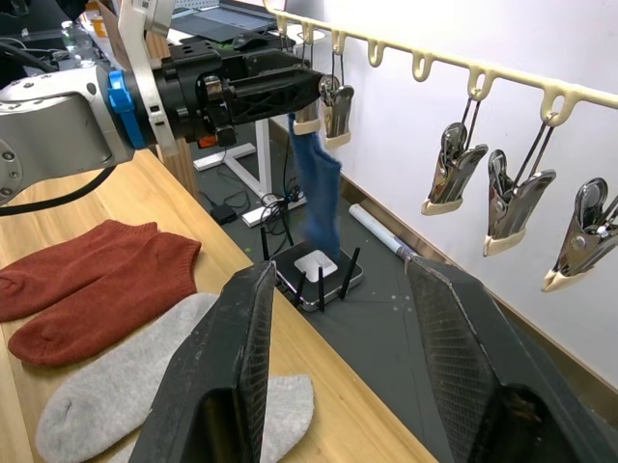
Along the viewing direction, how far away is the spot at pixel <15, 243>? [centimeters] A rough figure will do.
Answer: Somewhere near 49 centimeters.
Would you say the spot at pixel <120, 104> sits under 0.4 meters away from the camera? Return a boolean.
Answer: true
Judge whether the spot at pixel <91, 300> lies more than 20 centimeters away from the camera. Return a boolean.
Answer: true
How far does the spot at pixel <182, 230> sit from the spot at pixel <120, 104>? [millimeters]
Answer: My estimate is 290 millimeters.
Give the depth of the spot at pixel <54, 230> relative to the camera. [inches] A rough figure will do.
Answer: Somewhere near 20 inches.
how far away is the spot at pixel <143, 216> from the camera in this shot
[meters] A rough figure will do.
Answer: It's about 0.53 meters away.
